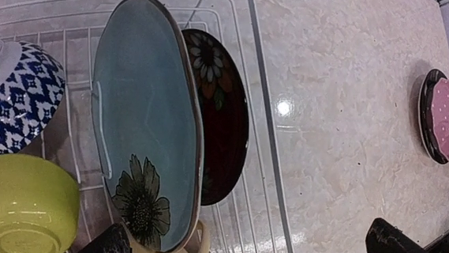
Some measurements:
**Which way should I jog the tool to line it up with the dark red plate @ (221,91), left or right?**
Left.

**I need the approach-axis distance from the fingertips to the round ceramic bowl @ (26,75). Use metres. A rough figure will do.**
0.10 metres.

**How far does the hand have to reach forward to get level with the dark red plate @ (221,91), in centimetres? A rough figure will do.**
15 centimetres.

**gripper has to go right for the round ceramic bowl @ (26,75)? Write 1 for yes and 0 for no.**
0

